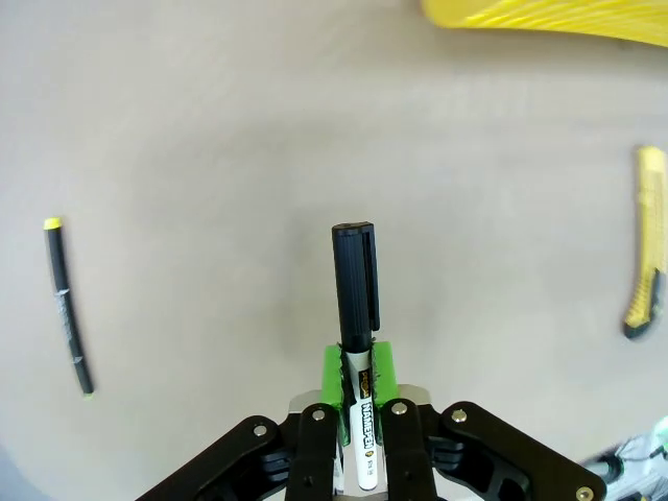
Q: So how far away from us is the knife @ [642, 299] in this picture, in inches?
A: Its depth is about 8.2 inches.
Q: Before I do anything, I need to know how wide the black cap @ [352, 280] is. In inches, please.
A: I'd estimate 0.6 inches.
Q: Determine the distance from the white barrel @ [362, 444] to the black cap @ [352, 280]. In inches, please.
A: The distance is about 2.9 inches.
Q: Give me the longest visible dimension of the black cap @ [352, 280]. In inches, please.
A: About 1.9 inches.
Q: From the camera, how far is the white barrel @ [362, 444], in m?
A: It's about 0.146 meters away.
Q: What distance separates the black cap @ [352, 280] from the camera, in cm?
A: The black cap @ [352, 280] sits about 13.1 centimeters away.
